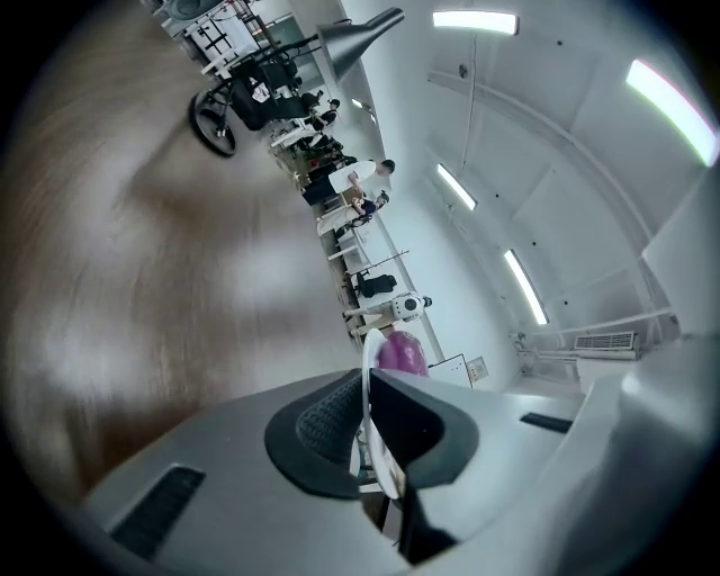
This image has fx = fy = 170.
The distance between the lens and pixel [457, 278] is three hundred eighty-five centimetres.
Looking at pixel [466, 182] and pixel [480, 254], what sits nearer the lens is pixel [466, 182].
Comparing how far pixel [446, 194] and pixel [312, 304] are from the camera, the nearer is pixel [312, 304].
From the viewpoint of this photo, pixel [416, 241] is four hundred twenty-eight centimetres away.
